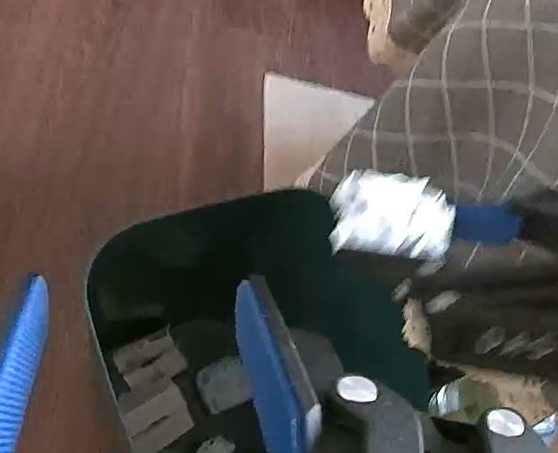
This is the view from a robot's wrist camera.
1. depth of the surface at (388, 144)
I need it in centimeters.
39.2
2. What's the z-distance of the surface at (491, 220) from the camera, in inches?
8.7
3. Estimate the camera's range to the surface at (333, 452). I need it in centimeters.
7.6
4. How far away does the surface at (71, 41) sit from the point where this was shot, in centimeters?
77.8
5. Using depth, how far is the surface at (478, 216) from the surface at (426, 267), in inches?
2.6
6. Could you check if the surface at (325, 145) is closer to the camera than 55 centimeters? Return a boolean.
false
